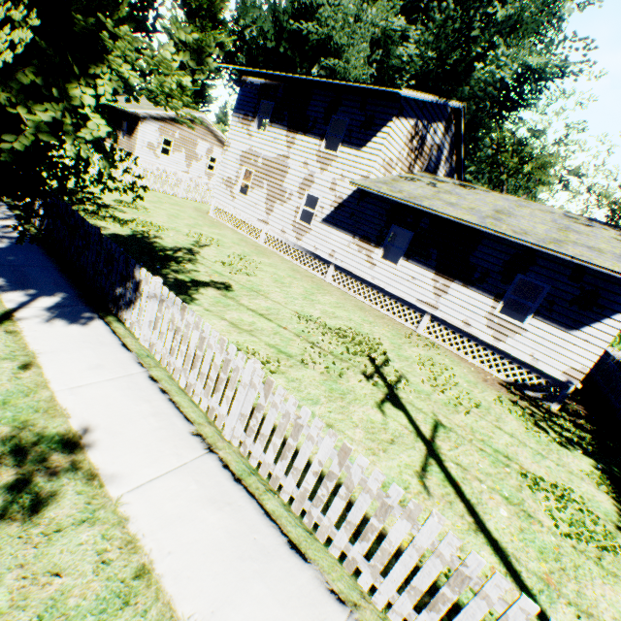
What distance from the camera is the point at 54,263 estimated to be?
22.6ft

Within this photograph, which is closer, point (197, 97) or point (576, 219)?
point (576, 219)

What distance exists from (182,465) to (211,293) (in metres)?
5.79

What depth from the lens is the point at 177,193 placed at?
22.0m

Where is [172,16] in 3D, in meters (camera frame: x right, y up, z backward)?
(-12.83, 27.24, -28.81)

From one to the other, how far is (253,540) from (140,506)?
1189 mm

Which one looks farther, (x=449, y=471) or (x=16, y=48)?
(x=449, y=471)

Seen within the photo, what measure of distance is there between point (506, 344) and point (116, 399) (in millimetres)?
11749

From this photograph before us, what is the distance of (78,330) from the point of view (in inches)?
202

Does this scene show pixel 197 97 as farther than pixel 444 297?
Yes

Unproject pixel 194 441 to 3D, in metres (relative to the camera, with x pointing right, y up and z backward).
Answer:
(-1.49, -1.69, -3.99)

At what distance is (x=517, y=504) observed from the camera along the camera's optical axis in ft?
17.5

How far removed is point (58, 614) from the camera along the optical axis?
2238 mm

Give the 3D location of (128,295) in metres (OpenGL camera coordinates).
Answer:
(-3.34, 0.28, -5.70)

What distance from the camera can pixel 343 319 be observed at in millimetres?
10977

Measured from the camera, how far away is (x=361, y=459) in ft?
10.1

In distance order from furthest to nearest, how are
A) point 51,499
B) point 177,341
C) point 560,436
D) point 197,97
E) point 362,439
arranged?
point 197,97 → point 560,436 → point 362,439 → point 177,341 → point 51,499

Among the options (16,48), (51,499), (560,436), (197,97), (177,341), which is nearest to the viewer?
(16,48)

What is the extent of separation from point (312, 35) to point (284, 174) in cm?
1575

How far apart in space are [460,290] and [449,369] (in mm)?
3254

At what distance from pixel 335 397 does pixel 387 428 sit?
3.78 ft

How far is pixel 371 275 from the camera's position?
13836mm

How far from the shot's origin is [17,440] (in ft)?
10.6
